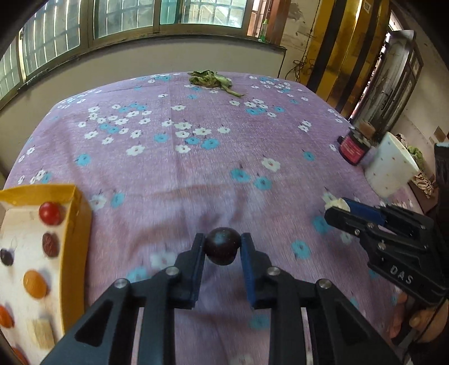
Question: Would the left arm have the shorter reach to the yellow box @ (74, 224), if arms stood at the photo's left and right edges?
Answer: Yes.

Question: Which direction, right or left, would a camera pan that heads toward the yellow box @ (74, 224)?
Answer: Left.

